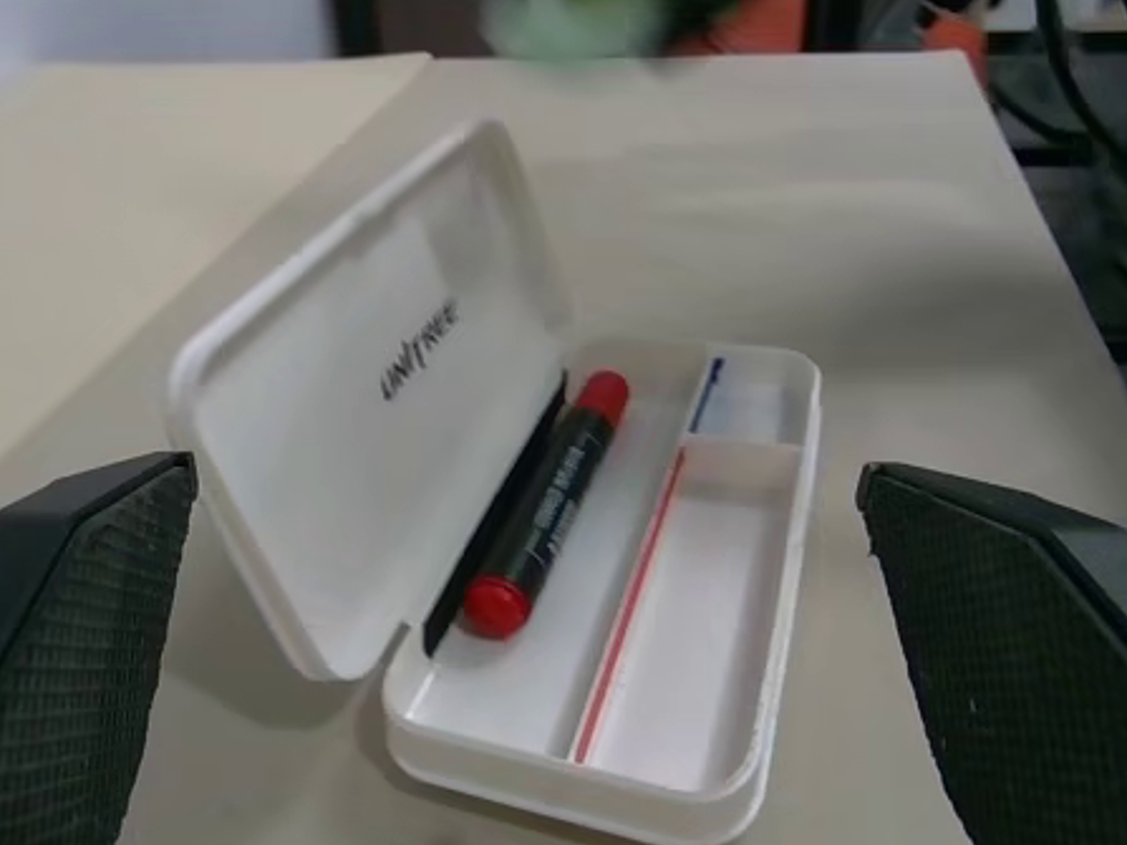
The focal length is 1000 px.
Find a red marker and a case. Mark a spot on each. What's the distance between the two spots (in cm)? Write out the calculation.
Red marker: pixel (500, 601), depth ~ 23.4 cm
Case: pixel (366, 407), depth ~ 23.3 cm
Difference across the image ~ 5.5 cm
Depth difference = 23.4 - 23.3 = 0.1 cm
Straight-line distance = sqrt(difference across the image**2 + depth difference**2) = sqrt(5.5**2 + 0.1**2) = 5.5 cm
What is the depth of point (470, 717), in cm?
22.6
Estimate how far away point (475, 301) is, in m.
0.284
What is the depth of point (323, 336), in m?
0.221
